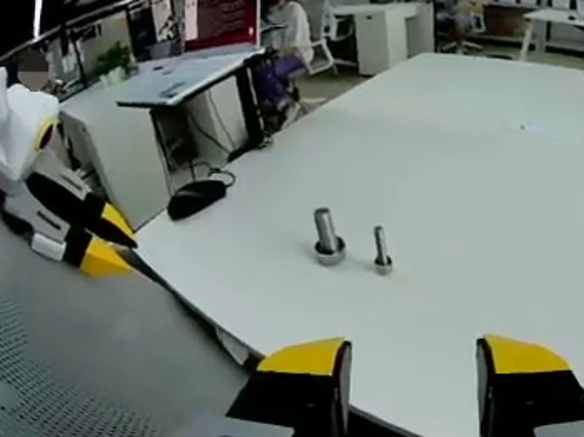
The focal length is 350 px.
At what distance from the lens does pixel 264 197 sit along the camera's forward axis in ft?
1.876

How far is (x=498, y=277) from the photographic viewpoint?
316 millimetres

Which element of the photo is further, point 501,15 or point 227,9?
point 501,15

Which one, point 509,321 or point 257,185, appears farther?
point 257,185

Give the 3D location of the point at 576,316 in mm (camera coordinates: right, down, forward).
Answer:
(258, 103, 244)

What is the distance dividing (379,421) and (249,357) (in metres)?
0.149

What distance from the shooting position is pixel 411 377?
0.267 m

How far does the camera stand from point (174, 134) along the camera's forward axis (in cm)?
266.9

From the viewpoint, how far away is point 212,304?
0.403 metres

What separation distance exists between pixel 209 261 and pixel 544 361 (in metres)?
0.438

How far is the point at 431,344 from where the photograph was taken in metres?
0.286

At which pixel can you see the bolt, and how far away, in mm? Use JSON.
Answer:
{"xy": [382, 249], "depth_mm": 367}

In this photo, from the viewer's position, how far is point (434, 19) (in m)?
3.373

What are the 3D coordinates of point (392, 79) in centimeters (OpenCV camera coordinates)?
(28.2, -41.0, 94.2)

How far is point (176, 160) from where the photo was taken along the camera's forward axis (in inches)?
103.90

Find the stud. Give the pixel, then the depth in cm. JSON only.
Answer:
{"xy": [327, 236], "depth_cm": 39.2}

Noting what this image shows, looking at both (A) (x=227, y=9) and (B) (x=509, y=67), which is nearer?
(A) (x=227, y=9)

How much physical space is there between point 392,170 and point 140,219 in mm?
2004

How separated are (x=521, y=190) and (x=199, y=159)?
98.91 inches
